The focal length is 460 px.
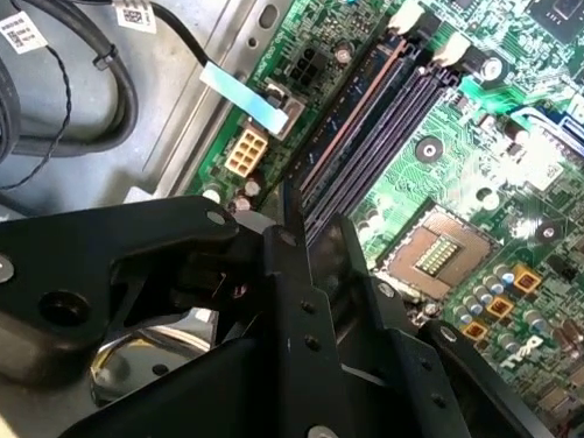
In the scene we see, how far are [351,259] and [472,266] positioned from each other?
4.74 inches

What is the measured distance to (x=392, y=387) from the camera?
0.085 metres

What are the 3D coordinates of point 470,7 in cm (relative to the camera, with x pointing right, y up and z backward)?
(6.7, 8.0, -17.6)

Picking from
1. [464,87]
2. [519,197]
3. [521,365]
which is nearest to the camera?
[464,87]

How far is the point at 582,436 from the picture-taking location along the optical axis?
0.215 metres

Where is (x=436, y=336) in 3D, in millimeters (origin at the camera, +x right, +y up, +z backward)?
(35, -29, -112)

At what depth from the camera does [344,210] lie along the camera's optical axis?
0.207 metres

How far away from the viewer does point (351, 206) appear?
20.6 cm

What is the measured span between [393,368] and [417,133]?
131 millimetres

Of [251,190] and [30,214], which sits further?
[30,214]

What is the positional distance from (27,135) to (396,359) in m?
0.180

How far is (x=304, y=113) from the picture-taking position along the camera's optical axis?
189 mm

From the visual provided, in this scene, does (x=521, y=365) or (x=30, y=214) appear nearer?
(x=30, y=214)

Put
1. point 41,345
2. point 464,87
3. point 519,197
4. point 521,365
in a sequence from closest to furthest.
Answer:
point 41,345 → point 464,87 → point 519,197 → point 521,365

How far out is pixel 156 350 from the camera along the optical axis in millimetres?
262

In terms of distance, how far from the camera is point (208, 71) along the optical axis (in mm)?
172

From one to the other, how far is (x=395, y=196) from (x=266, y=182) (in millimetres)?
59

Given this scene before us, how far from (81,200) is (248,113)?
10.5cm

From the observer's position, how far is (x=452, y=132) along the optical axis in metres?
0.197

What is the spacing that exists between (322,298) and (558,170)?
162mm

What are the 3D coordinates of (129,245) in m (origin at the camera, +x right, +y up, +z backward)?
(-0.030, -0.005, -0.084)

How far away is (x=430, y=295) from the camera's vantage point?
0.232 metres

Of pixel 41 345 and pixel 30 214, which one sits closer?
pixel 41 345
